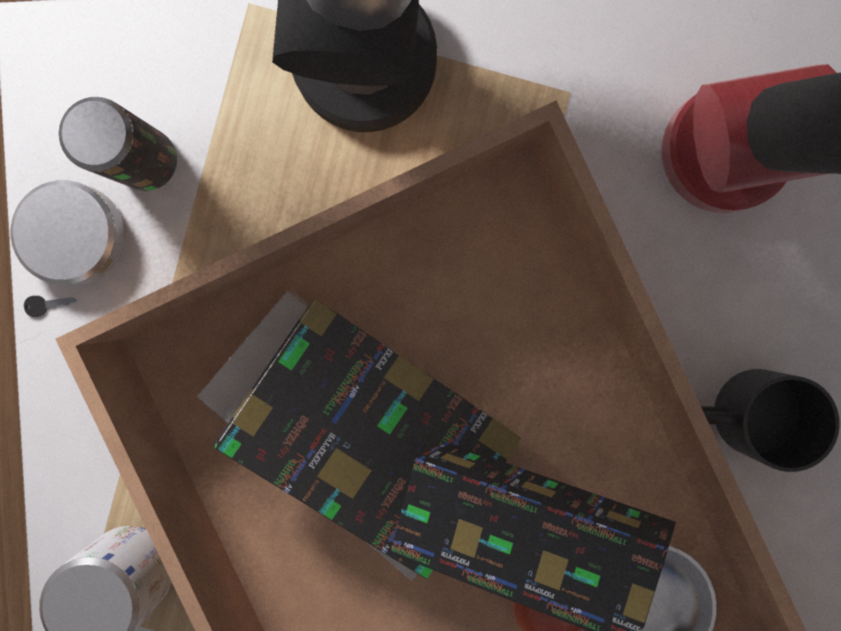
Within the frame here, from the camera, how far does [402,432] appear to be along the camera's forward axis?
750 millimetres

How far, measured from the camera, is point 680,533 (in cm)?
82.4

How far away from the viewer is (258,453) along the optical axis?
73.2 centimetres

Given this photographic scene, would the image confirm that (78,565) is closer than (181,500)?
Yes

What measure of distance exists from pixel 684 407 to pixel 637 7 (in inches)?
13.56

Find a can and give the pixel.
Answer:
[106, 585]

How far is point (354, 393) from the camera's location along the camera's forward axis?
0.741m

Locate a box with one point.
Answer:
[532, 539]

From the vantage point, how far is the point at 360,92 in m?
0.781

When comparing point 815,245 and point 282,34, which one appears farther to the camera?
point 815,245

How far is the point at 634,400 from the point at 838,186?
24.9 centimetres

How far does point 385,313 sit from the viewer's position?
0.822m

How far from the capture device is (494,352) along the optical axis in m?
0.822

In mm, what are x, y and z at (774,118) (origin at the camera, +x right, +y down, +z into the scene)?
(226, -126, 624)

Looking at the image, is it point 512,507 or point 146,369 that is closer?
point 512,507

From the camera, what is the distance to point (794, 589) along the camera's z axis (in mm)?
829

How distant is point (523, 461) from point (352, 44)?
389mm

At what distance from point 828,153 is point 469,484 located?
1.019 feet

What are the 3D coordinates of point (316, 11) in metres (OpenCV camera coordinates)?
(-0.063, -0.185, 0.595)
